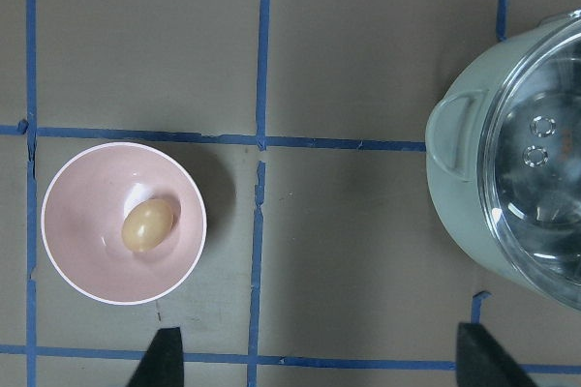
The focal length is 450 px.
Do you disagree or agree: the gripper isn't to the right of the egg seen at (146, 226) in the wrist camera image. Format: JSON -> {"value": "disagree"}
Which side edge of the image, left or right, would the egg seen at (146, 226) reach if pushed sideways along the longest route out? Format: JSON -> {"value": "right"}
